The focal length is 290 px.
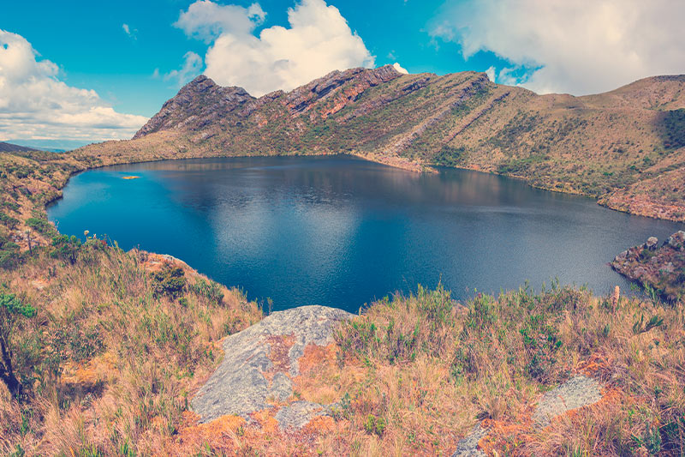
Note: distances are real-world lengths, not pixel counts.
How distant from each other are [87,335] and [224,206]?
185 ft

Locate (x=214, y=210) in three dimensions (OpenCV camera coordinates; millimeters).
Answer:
(-27595, -3876, 62062)

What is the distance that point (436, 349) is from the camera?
12.7 m

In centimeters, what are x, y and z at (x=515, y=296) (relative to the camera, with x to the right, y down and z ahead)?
(1170, 459, 1953)

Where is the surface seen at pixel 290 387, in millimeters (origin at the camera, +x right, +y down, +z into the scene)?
(-2006, 6134, 11148)

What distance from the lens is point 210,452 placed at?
22.5 ft

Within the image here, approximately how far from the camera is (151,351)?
42.6ft

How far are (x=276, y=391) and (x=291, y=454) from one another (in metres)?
3.68

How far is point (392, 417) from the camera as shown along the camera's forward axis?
8352 millimetres

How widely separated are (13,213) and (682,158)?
494 ft

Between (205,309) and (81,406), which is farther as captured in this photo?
(205,309)

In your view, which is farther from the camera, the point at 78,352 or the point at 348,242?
the point at 348,242

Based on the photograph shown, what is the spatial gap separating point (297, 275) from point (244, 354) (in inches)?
790

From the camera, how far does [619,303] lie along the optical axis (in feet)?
49.9

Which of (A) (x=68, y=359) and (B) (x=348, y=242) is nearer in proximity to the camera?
(A) (x=68, y=359)

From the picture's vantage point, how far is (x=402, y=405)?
29.0 ft

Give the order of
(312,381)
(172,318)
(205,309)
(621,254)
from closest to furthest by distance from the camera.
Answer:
(312,381) < (172,318) < (205,309) < (621,254)

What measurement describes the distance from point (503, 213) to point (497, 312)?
186 ft

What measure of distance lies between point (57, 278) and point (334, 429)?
77.8ft

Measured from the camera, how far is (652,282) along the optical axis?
33938 millimetres

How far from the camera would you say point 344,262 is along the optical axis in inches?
1465

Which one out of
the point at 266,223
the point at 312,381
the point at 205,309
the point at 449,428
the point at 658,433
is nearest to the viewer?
the point at 658,433

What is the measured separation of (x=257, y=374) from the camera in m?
11.5
